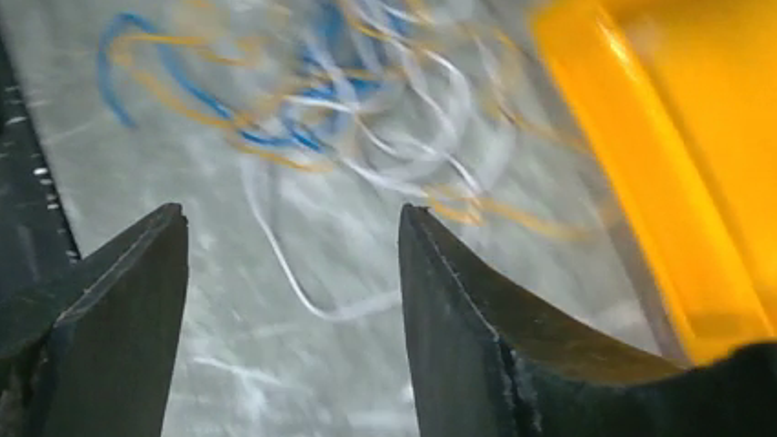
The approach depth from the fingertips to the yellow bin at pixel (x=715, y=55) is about 9 centimeters.
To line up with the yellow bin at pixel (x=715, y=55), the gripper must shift right.
